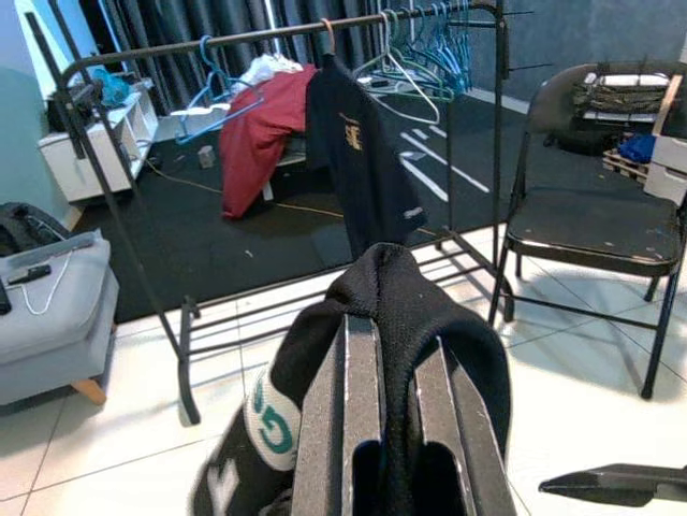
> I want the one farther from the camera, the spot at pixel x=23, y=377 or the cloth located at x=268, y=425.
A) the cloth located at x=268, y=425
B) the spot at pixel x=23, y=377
B
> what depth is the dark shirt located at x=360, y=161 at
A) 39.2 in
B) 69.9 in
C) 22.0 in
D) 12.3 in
A
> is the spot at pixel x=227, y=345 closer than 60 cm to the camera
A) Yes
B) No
B
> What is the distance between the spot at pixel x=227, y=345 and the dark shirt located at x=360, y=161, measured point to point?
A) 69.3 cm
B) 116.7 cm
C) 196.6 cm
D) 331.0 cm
A
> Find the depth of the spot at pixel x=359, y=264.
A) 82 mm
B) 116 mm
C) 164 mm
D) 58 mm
B
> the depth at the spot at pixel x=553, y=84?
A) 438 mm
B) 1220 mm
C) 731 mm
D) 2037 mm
B
